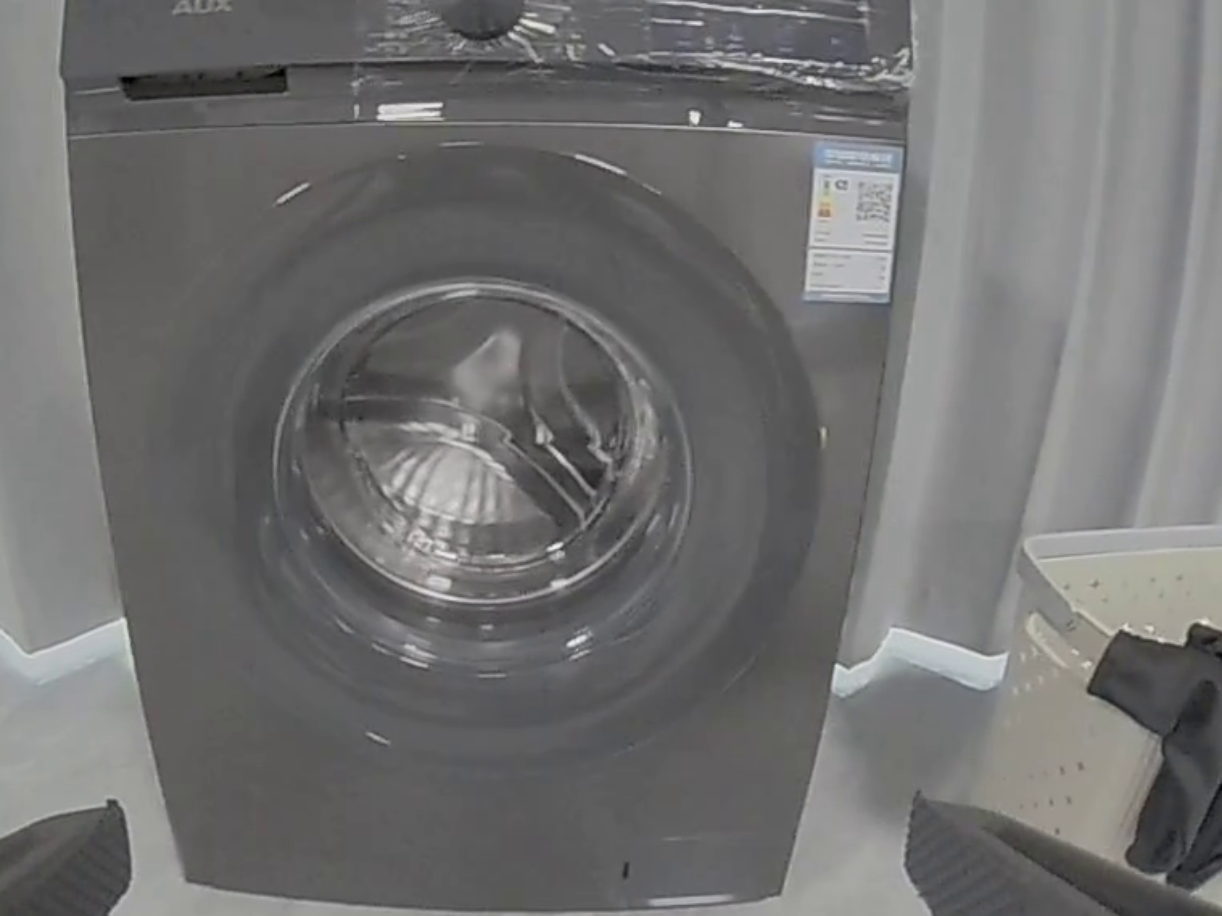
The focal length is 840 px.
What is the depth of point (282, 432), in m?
0.589
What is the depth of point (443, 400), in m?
0.656
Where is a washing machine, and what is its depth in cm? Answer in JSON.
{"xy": [495, 282], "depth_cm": 54.9}
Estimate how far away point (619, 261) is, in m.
0.540
